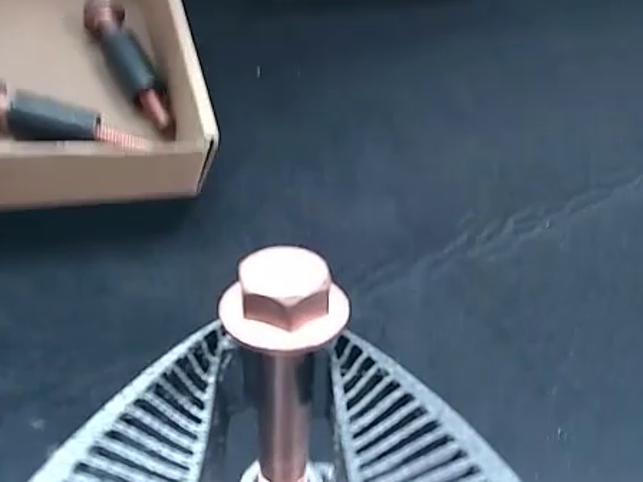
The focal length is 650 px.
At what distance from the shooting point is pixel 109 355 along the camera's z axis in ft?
0.794

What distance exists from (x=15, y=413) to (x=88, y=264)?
6.1 centimetres

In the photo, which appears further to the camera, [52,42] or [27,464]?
[52,42]

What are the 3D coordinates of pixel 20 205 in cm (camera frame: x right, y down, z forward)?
(-11.3, -1.3, 24.9)

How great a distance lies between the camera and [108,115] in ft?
0.961

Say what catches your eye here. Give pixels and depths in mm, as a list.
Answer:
- bolt (284, 296): 109 mm

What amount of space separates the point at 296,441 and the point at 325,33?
0.303 m

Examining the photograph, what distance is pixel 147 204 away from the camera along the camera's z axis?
0.281 metres

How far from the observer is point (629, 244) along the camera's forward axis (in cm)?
38.7

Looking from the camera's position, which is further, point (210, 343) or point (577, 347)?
point (577, 347)

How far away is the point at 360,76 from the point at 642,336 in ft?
0.699

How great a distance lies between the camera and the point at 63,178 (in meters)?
0.243

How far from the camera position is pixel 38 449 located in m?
0.218

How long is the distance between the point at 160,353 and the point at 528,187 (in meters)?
0.237

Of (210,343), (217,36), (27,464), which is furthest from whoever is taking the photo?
(217,36)

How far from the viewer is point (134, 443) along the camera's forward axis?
0.093 m

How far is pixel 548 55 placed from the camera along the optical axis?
0.465 metres

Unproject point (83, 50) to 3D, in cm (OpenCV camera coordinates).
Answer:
(-11.0, -8.8, 30.6)
